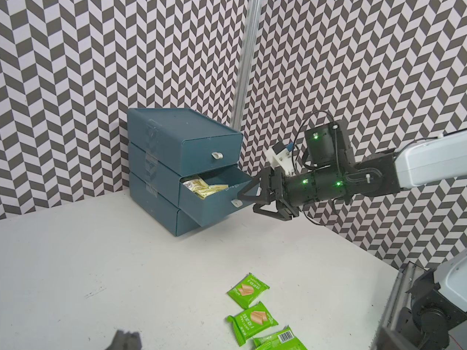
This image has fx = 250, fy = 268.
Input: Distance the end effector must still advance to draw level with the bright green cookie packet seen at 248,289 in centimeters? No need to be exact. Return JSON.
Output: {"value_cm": 30}
